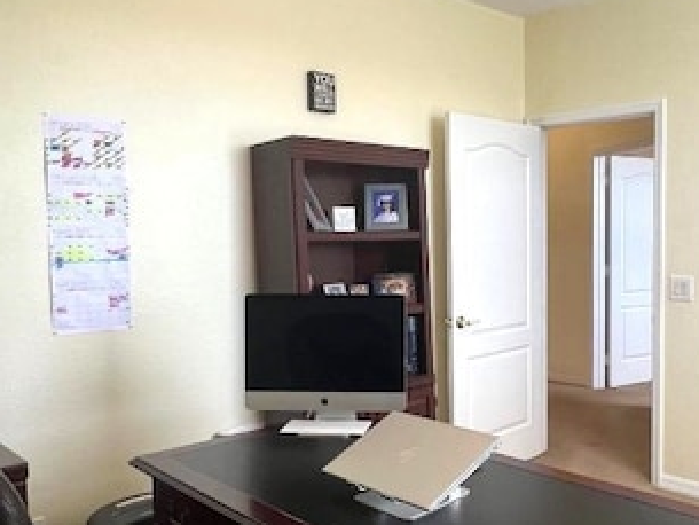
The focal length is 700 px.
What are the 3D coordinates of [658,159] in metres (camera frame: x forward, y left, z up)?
(3.39, -1.57, 0.53)

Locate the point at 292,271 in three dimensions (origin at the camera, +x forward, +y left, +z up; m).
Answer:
(2.91, 0.21, -0.04)

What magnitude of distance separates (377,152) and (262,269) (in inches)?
27.6

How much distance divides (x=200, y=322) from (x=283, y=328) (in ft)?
2.40

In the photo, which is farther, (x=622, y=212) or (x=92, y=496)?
(x=622, y=212)

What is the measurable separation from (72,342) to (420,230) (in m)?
1.45

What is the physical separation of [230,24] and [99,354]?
1407 millimetres

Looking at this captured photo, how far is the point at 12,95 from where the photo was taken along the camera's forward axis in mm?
2591

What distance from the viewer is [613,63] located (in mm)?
3576

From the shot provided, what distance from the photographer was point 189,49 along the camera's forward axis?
2942mm

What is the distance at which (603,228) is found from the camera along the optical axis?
19.1 ft

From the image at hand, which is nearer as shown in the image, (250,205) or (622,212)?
(250,205)

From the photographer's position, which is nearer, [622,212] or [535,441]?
[535,441]

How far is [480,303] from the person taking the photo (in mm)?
3651

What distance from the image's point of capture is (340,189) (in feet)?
10.9

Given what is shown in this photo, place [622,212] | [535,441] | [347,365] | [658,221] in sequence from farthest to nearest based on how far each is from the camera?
[622,212]
[535,441]
[658,221]
[347,365]

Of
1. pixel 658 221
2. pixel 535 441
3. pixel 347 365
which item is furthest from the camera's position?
pixel 535 441

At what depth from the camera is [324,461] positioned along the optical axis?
6.39ft

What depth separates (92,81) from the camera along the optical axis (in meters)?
2.74

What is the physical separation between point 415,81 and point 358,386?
1.91m

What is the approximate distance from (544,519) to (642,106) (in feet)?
8.65

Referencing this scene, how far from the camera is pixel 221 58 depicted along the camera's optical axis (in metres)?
3.02

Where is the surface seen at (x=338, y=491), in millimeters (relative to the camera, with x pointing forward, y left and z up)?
(1697, 20, -545)
